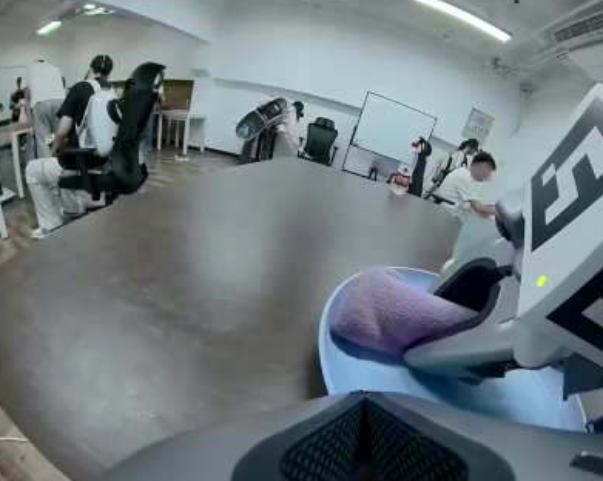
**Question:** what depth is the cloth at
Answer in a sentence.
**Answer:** The cloth lies at roughly 14.3 centimeters from the camera.

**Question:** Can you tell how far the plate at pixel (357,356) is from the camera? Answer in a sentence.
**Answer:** From the look of it, the plate at pixel (357,356) is 15.1 centimeters from the camera.

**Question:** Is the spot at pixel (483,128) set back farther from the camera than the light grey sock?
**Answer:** No light grey sock in view, so I can't say.

